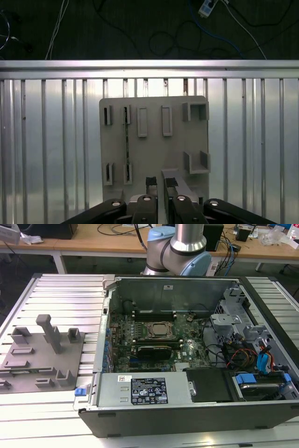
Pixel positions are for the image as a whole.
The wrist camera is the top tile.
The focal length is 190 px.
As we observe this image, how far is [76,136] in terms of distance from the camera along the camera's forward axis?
1.181 feet

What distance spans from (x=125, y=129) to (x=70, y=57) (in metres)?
1.014

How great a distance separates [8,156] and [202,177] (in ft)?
1.247

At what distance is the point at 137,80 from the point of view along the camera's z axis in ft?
1.195

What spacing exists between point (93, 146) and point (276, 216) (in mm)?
397

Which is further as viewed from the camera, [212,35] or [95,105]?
[212,35]

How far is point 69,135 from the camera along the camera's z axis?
1.179 feet

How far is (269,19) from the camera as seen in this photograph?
4.073 feet

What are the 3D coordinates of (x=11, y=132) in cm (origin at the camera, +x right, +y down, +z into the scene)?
(-26.7, 3.5, 35.4)

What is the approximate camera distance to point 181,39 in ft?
3.932

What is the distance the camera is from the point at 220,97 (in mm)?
370

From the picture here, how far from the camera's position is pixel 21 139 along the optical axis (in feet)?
1.164

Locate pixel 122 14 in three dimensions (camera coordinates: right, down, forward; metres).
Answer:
(-0.172, -0.641, 1.180)

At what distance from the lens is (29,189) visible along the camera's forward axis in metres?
0.356

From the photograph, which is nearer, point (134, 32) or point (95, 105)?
point (95, 105)

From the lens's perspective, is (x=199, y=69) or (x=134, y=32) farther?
(x=134, y=32)

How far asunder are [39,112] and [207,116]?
0.318 metres
